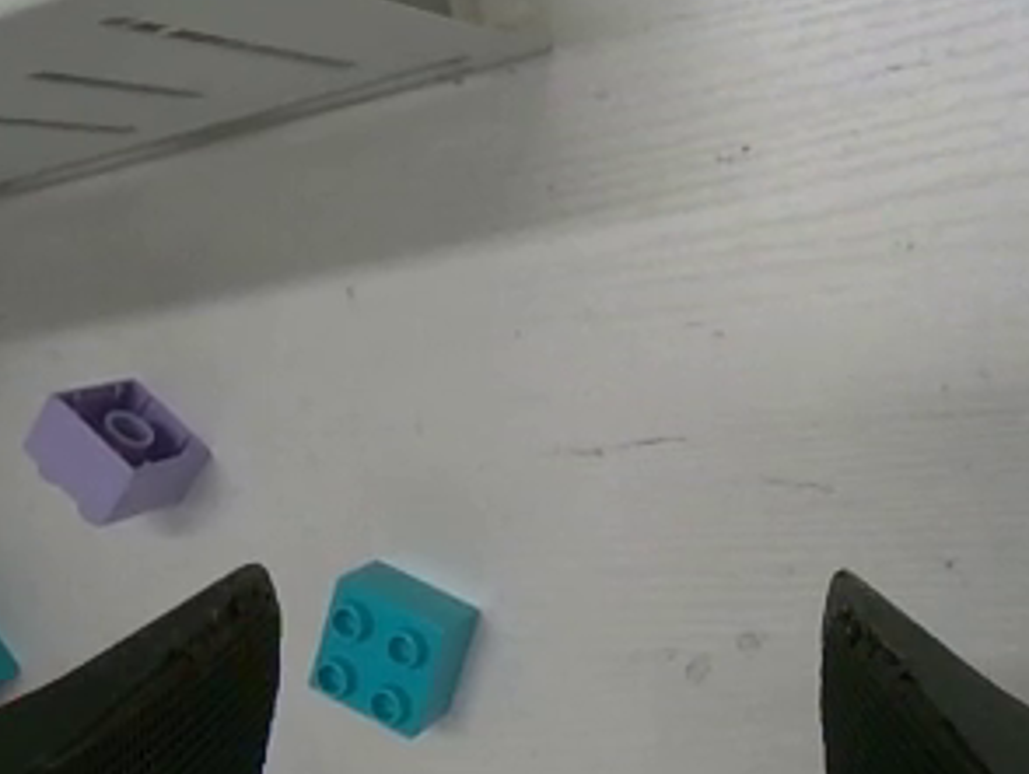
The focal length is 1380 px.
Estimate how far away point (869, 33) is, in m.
0.291
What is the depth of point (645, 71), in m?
0.311
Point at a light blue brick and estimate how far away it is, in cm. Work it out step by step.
Pixel: (397, 635)
Endpoints: (361, 710), (425, 581)
Apparent span = √((425 - 361)² + (710 - 581)²) = 144 px
True span ≈ 3.5 cm
Depth = focal length × true span / apparent span = 1380 × 3.5 / 144 = 33.5 cm
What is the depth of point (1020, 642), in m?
0.302
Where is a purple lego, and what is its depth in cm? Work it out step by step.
Pixel: (106, 446)
Endpoints: (59, 397), (168, 506)
Apparent span = √((168 - 59)² + (506 - 397)²) = 154 px
True span ≈ 4.0 cm
Depth = focal length × true span / apparent span = 1380 × 4.0 / 154 = 35.8 cm
